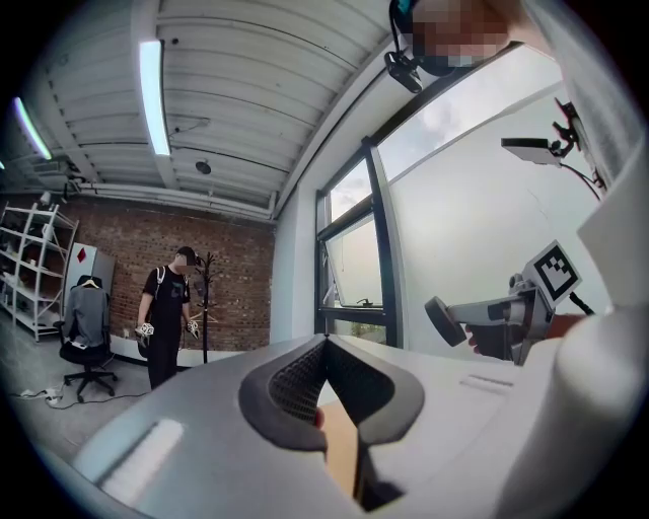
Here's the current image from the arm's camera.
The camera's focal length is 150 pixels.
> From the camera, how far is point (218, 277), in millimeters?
The z-distance from the camera to point (218, 277) is 2050 millimeters.
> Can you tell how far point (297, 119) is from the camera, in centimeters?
The z-distance from the camera to point (297, 119) is 123 centimeters.
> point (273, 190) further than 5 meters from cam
No
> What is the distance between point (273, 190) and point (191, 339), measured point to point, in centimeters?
Measured in 3D, the distance from point (273, 190) to point (191, 339) is 263 centimeters.
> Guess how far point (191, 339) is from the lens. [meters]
From the viewpoint of this photo, point (191, 339) is 1.63 meters away.
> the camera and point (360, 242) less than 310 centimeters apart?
Yes
